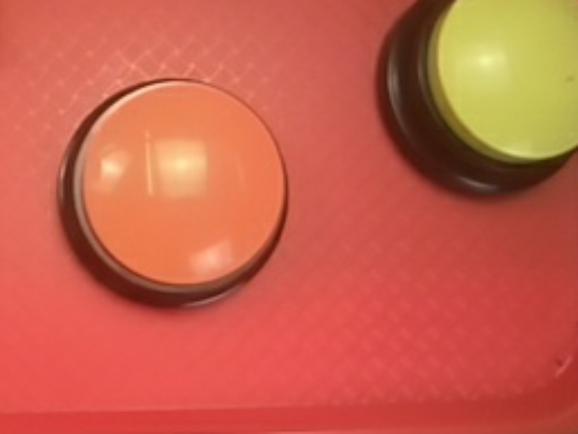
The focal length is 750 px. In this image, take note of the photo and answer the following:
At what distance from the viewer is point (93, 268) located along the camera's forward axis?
0.276 meters

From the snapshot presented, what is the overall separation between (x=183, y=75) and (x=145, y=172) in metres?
0.054

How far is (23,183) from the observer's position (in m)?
0.281

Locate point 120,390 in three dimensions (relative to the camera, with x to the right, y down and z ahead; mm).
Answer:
(-63, 67, 281)

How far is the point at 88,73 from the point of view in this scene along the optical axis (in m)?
0.293

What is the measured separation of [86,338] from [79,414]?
0.099 feet

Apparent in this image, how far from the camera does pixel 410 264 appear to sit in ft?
1.043

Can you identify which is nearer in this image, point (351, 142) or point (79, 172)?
point (79, 172)

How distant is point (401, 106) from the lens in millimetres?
313

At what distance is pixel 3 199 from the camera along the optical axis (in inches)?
10.96

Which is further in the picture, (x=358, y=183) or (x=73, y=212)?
(x=358, y=183)

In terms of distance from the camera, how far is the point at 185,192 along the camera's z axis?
0.271 meters

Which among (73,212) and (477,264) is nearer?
(73,212)

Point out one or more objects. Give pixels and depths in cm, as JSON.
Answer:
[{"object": "orange button", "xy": [174, 190], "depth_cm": 27.0}, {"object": "red tray", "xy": [75, 385], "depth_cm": 27.6}, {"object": "yellow-domed button", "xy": [511, 70], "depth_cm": 30.6}]

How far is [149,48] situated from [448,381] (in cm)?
17.9

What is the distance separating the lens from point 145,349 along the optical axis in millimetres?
285

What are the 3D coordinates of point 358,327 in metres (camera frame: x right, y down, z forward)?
(0.028, 0.044, 0.309)

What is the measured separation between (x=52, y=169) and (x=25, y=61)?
4.5 centimetres
